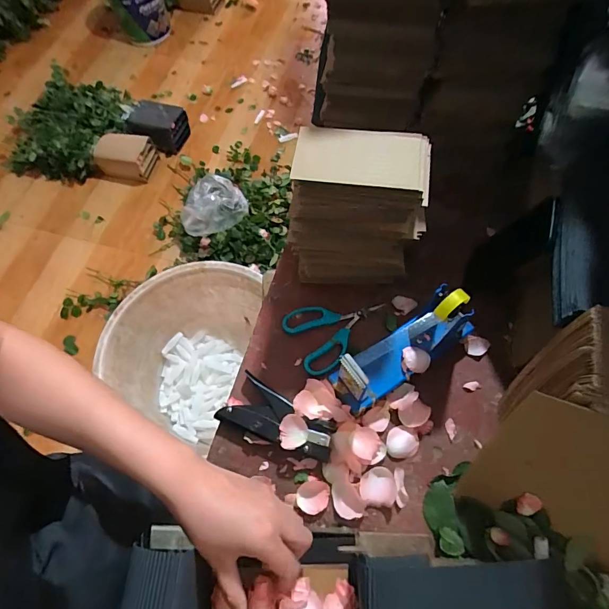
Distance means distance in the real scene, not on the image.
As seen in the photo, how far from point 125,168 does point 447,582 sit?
1.91 meters

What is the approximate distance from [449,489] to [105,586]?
14.67 inches

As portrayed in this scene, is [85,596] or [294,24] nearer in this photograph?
[85,596]

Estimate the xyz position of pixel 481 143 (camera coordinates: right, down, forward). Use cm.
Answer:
(28.5, -26.0, 64.9)

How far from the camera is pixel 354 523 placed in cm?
48.6

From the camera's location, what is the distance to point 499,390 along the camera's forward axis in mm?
542

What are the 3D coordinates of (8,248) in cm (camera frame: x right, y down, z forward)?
(-130.1, -24.6, 176.7)

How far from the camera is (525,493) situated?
44.8cm

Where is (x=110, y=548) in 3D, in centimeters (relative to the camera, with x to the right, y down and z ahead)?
(-17.6, 22.1, 36.4)

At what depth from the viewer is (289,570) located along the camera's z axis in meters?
0.36

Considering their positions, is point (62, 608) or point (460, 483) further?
point (460, 483)

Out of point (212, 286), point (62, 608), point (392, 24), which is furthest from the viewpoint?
point (212, 286)

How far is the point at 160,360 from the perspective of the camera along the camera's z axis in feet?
4.50

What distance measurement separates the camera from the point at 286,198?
179.5 centimetres

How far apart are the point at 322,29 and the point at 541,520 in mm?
2502

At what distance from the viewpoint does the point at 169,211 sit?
5.837 feet

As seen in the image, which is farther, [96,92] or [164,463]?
[96,92]

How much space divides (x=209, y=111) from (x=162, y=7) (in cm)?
61.2

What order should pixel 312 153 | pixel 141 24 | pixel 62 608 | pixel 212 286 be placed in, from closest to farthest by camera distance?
pixel 62 608, pixel 312 153, pixel 212 286, pixel 141 24

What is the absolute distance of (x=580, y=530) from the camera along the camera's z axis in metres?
0.45

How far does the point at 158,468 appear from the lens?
35.6 centimetres

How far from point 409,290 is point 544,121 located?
11.03 inches

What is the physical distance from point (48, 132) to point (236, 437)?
1.93 meters
